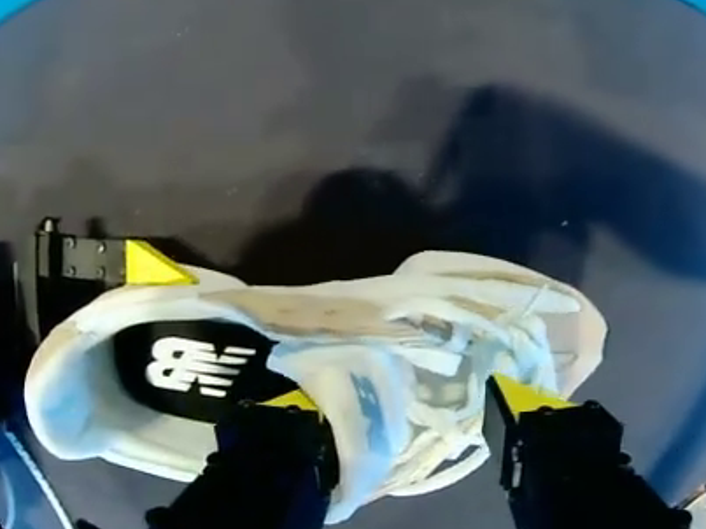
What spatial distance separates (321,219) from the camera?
208mm

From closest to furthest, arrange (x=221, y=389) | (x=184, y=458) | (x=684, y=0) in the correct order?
1. (x=184, y=458)
2. (x=221, y=389)
3. (x=684, y=0)

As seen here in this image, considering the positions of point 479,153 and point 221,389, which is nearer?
point 221,389

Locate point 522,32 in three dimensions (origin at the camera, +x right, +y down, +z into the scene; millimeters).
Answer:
(113, -164, 201)

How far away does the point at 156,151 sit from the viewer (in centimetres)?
19.7

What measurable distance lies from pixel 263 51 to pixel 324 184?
9.4 cm

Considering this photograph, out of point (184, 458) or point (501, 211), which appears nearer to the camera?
point (184, 458)

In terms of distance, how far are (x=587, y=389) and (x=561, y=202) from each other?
148 mm

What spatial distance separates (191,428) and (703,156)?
0.45 m

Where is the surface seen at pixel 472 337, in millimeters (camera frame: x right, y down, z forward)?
(43, 27, 129)

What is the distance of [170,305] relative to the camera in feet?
0.41

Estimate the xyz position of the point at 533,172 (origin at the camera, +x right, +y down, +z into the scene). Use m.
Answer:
(0.115, -0.059, 0.212)

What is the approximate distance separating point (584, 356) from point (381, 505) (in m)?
0.18

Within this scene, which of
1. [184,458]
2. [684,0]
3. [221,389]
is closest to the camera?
[184,458]

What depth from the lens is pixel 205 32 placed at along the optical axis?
0.625ft

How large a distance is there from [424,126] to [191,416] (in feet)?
0.69

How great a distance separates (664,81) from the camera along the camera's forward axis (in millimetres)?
210

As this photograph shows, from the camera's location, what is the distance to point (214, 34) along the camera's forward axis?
0.19m

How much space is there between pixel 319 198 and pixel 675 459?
1.513 feet

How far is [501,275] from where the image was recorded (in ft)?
0.55

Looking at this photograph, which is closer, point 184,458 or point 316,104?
point 184,458

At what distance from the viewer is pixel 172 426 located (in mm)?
157

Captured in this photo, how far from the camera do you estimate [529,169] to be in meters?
0.21
